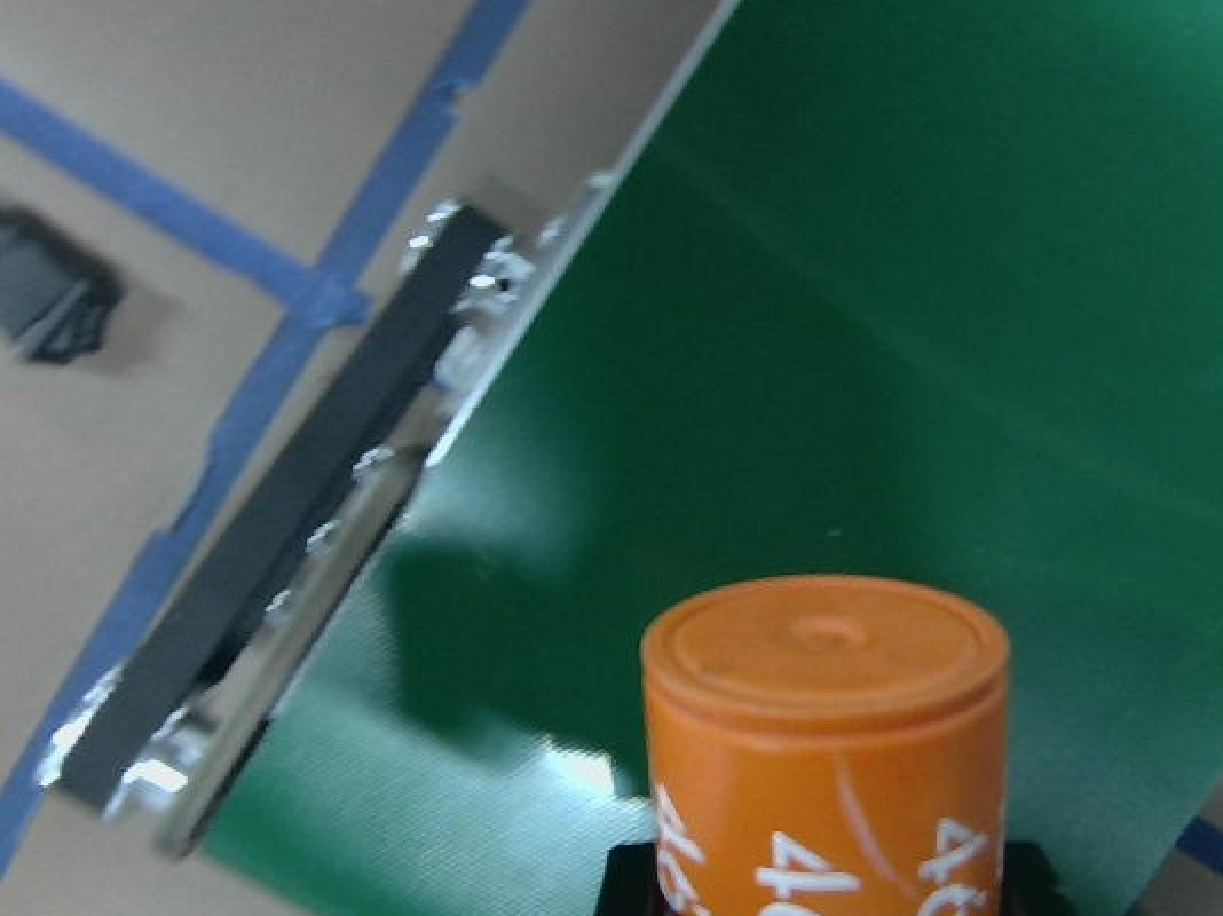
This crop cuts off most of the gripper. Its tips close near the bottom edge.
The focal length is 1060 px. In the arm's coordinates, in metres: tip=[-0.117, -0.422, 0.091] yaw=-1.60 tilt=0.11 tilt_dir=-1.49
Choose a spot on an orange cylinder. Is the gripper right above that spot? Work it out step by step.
Orange cylinder: pixel (827, 713)
Where the gripper would land: (821, 904)
Gap right in the picture ≈ -0.005 m
Gap up in the picture ≈ 0.040 m
Picture right, in the arm's axes = (cos(yaw), sin(yaw)) = (cos(-1.60), sin(-1.60)) = (-0.029, -1.000)
Picture up, in the arm's axes = (-sin(yaw), cos(yaw)) = (1.000, -0.029)
Move = gap right × picture right + gap up × picture up = -0.005 × (-0.029, -1.000) + 0.040 × (1.000, -0.029) = (0.040, 0.004) m
New position = tip + move = (-0.117, -0.422) + (0.040, 0.004) = (-0.077, -0.418) m
Distance to move = √(0.040² + 0.004²) = 0.040 m
Lined up (within 0.02 m)? 0.040 ≥ 0.02, so no
